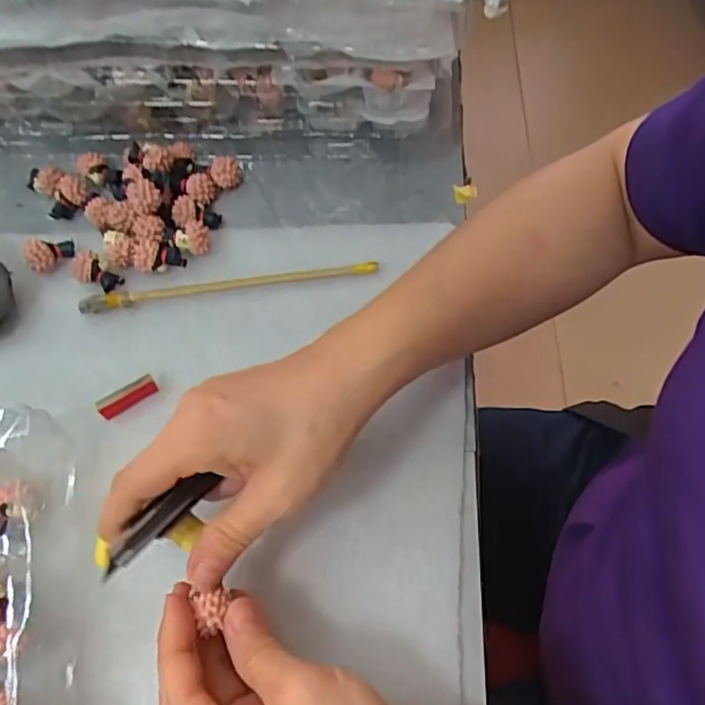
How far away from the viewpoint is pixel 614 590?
0.325m

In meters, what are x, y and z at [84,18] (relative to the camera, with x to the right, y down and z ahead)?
(-0.166, -0.207, 0.391)

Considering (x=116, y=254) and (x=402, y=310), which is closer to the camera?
(x=402, y=310)

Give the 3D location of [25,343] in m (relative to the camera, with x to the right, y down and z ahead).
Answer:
(-0.200, -0.005, 0.386)

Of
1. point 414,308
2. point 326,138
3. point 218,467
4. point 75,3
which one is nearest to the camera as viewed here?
point 218,467

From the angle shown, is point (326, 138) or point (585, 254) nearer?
point (585, 254)

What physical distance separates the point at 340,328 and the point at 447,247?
2.93 inches

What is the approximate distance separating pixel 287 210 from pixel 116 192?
120mm

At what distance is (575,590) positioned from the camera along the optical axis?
0.387m

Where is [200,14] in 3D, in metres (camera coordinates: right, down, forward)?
(-0.090, -0.200, 0.374)

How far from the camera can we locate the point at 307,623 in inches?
12.01

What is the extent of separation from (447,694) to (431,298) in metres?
0.182

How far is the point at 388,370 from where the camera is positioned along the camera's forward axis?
27.8 centimetres

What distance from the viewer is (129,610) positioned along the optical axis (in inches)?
12.18

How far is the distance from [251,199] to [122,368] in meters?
0.152

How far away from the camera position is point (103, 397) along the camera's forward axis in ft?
1.156

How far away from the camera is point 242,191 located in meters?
0.449

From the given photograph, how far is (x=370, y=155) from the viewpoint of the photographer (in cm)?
45.7

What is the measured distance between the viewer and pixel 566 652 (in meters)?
0.388

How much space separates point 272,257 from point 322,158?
9.4 centimetres

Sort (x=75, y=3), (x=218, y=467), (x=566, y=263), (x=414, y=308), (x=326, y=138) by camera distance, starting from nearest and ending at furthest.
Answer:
(x=218, y=467)
(x=414, y=308)
(x=566, y=263)
(x=75, y=3)
(x=326, y=138)

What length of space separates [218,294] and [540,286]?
0.636 feet

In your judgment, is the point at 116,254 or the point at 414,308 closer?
the point at 414,308
